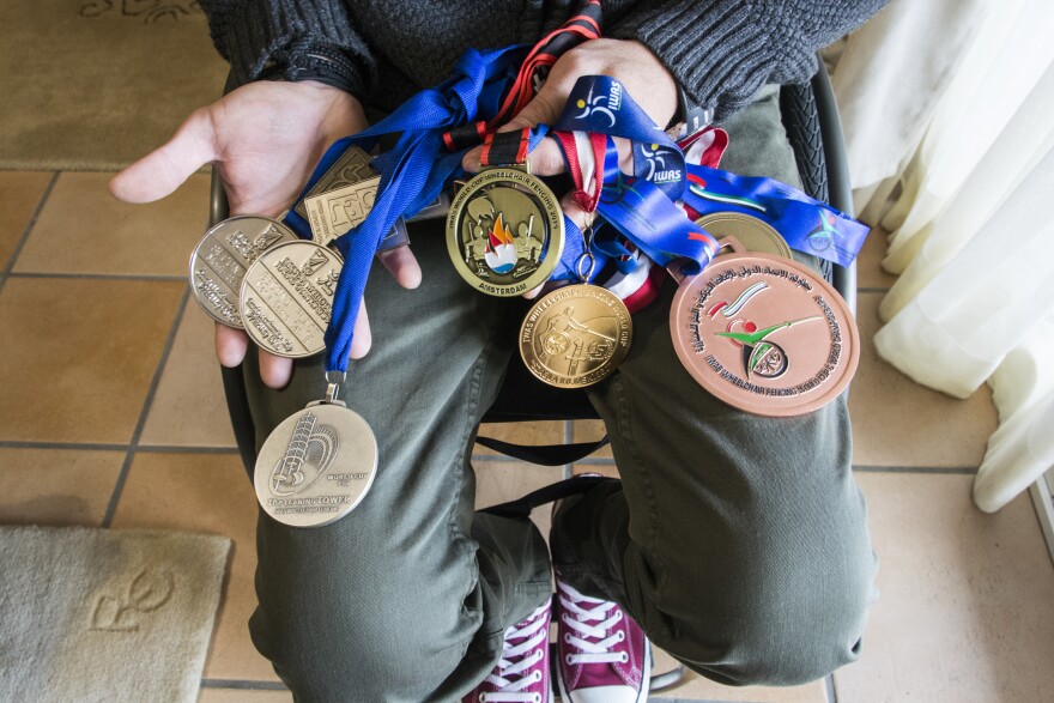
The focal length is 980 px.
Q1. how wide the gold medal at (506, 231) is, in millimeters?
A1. Maybe 68 mm.

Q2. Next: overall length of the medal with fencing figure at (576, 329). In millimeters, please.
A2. around 99 mm

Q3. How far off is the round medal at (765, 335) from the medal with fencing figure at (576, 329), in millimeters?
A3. I get 104 mm.

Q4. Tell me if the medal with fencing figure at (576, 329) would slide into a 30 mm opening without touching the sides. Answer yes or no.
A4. No

